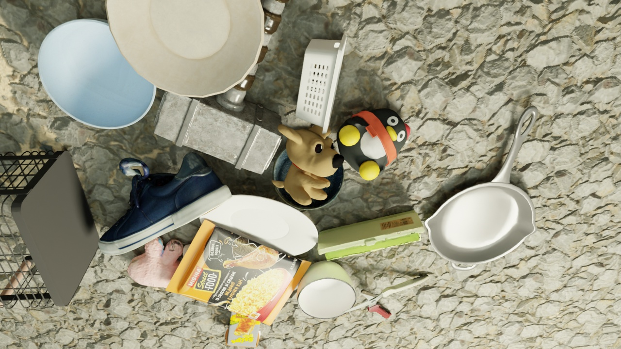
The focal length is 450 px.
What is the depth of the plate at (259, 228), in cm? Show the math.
Endpoints: (215, 207), (316, 244)
True size ≈ 18.8 cm
Apparent size = √((316 − 215)² + (244 − 207)²) = 108 px
Depth = focal length × true size ÷ apparent size = 450 × 18.8 ÷ 108 = 78.3 cm
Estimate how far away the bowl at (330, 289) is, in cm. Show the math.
Endpoints: (297, 293), (356, 293)
True size ≈ 11.6 cm
Apparent size = 356 − 297 = 59 px
Depth = focal length × true size ÷ apparent size = 450 × 11.6 ÷ 59 = 88.5 cm
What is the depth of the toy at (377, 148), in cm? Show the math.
Endpoints: (347, 162), (396, 113)
True size ≈ 10.7 cm
Apparent size = √((396 − 347)² + (162 − 113)²) = 69 px
Depth = focal length × true size ÷ apparent size = 450 × 10.7 ÷ 69 = 69.8 cm
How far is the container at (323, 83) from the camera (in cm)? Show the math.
Endpoints: (344, 35), (323, 133)
True size ≈ 14.4 cm
Apparent size = √((344 − 323)² + (133 − 35)²) = 100 px
Depth = focal length × true size ÷ apparent size = 450 × 14.4 ÷ 100 = 64.8 cm
